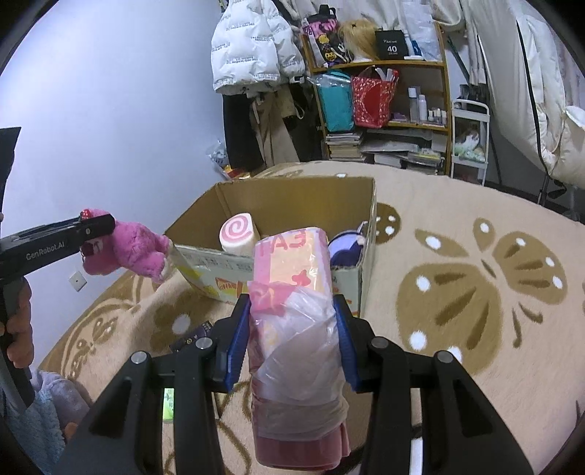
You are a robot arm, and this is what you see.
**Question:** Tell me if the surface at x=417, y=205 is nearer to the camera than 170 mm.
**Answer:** No

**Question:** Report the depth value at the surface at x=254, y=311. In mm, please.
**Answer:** 109

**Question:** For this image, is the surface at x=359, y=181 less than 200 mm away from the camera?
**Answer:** No

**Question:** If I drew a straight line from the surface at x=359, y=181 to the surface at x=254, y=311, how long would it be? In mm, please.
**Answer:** 205

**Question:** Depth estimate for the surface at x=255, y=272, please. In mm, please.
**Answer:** 124

